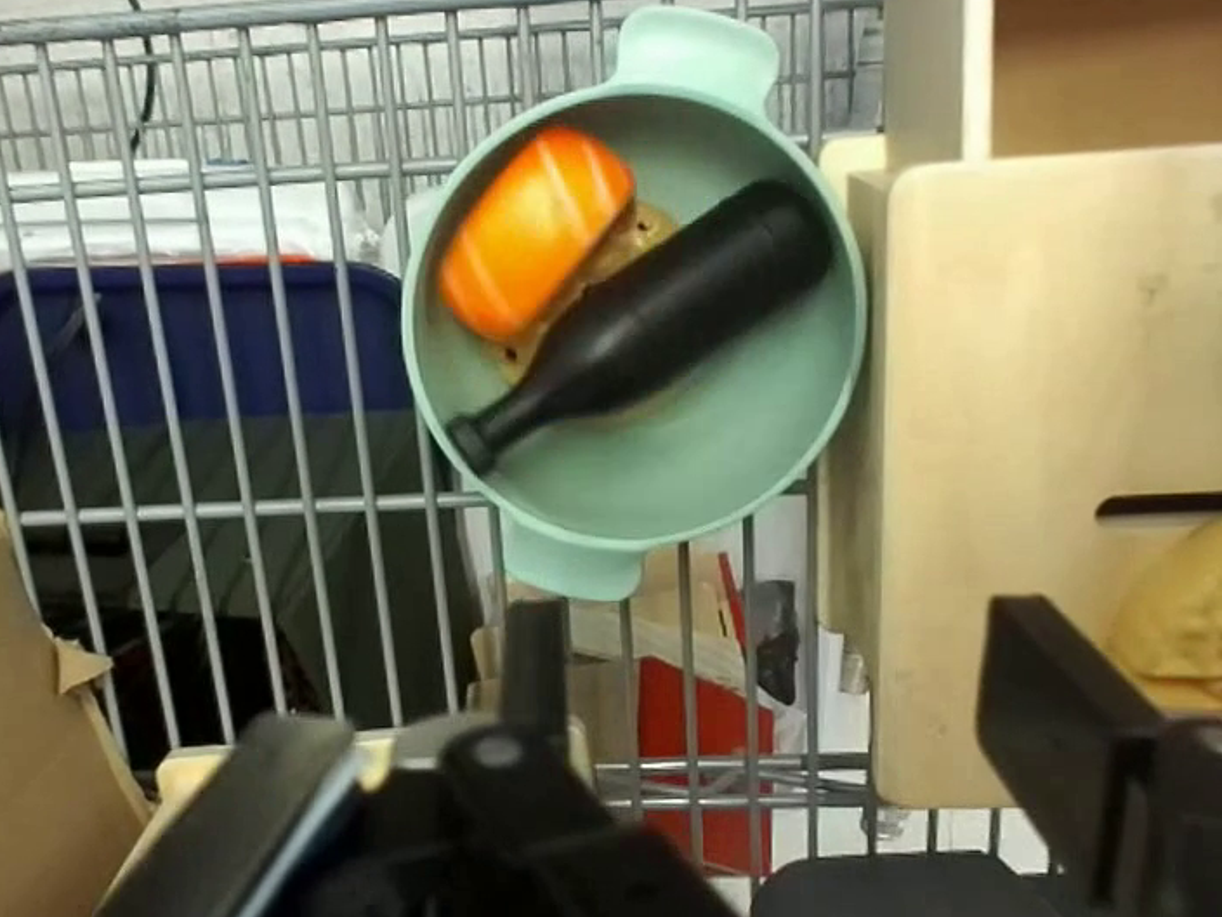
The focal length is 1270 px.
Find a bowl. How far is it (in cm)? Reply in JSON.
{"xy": [736, 461], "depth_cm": 35.6}
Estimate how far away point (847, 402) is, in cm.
32.0
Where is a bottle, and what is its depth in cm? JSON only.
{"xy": [653, 320], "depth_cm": 32.6}
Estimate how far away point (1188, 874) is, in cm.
9.6
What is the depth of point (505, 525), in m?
0.35
